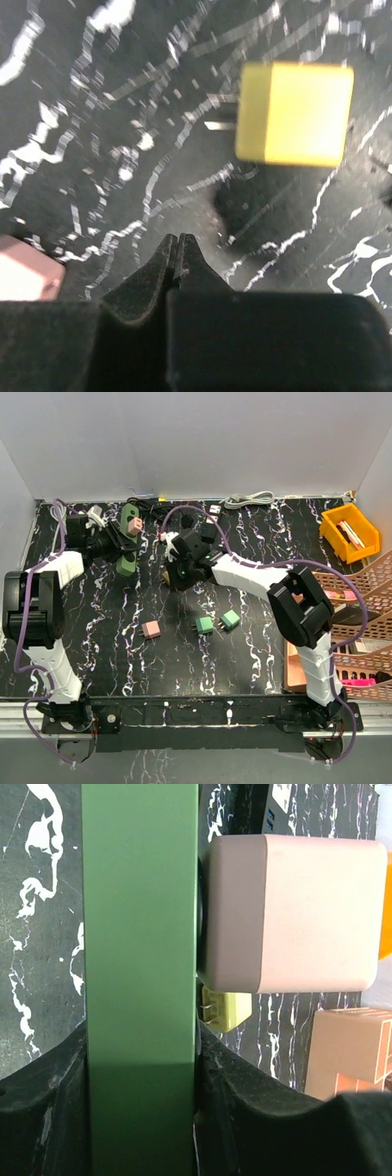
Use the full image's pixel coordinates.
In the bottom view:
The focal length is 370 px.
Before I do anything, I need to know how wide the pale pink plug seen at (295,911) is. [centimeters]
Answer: A grasp on the pale pink plug seen at (295,911) requires a jaw opening of about 4.7 cm.
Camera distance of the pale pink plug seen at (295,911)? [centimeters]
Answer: The pale pink plug seen at (295,911) appears at a camera distance of 9.7 cm.
